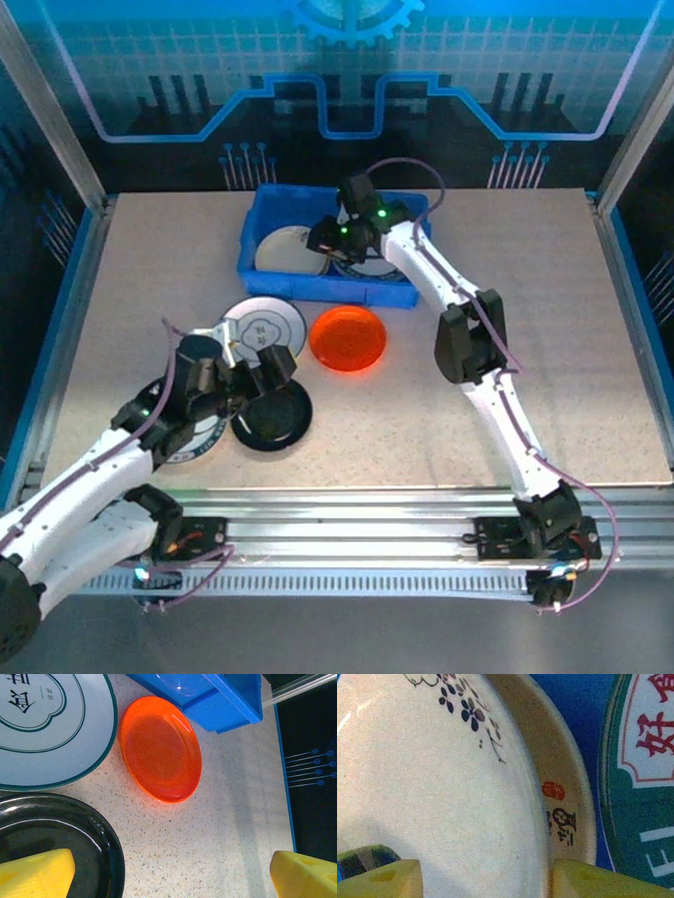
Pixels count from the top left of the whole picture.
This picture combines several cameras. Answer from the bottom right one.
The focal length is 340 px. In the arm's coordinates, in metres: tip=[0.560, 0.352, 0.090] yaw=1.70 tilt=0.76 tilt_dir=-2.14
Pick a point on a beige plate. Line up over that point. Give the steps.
Beige plate: pixel (549, 748)
Where the gripper would land: (551, 842)
Gap right in the image ~ 0.002 m
Gap up in the image ~ 0.035 m
Image right, in the arm's axes = (cos(yaw), sin(yaw)) = (cos(1.70), sin(1.70)) = (-0.129, 0.992)
Image up, in the arm's axes = (-sin(yaw), cos(yaw)) = (-0.992, -0.129)
Move = gap right * image right + gap up * image up = 0.002 * (-0.129, 0.992) + 0.035 * (-0.992, -0.129) = (-0.035, -0.003) m
New position = tip + move = (0.560, 0.352) + (-0.035, -0.003) = (0.525, 0.349) m
Distance to move = sqrt((-0.035)**2 + (-0.003)**2) = 0.035 m
Already lined up (within 0.02 m)? 0.035 >= 0.02, so no
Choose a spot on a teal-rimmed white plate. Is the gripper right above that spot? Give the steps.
Teal-rimmed white plate: pixel (636, 834)
Where the gripper would land: (551, 842)
Gap right in the image ~ 0.031 m
Gap up in the image ~ 0.008 m
Image right, in the arm's axes = (cos(yaw), sin(yaw)) = (cos(1.70), sin(1.70)) = (-0.129, 0.992)
Image up, in the arm's axes = (-sin(yaw), cos(yaw)) = (-0.992, -0.129)
Move = gap right * image right + gap up * image up = 0.031 * (-0.129, 0.992) + 0.008 * (-0.992, -0.129) = (-0.012, 0.030) m
New position = tip + move = (0.560, 0.352) + (-0.012, 0.030) = (0.548, 0.382) m
Distance to move = sqrt((-0.012)**2 + 0.030**2) = 0.032 m
Lined up (within 0.02 m)? 0.032 >= 0.02, so no
